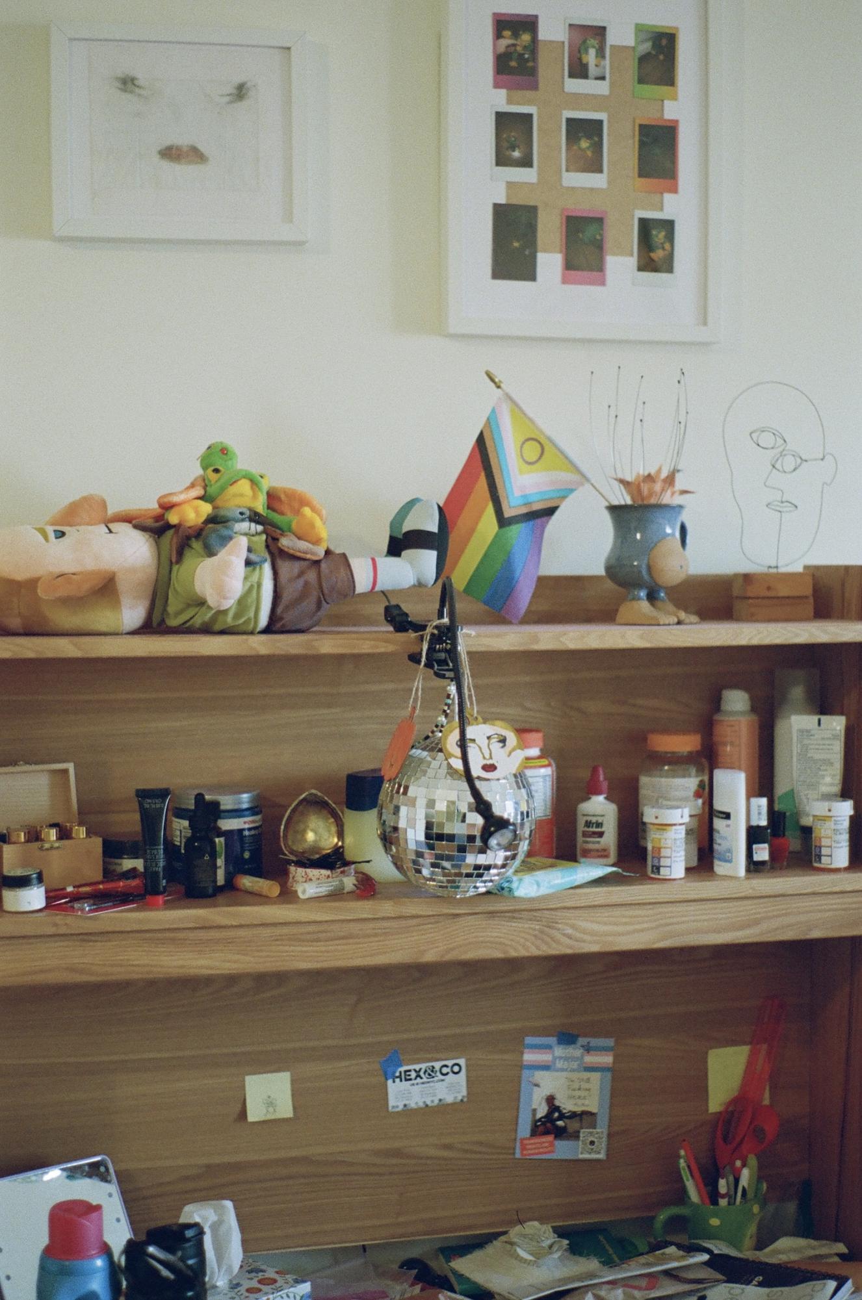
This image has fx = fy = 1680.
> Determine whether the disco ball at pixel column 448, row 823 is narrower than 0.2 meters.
Yes
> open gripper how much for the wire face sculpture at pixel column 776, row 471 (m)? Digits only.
0.11
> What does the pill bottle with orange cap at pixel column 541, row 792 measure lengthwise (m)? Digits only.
0.13
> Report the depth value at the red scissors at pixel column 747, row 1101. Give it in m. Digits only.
1.73
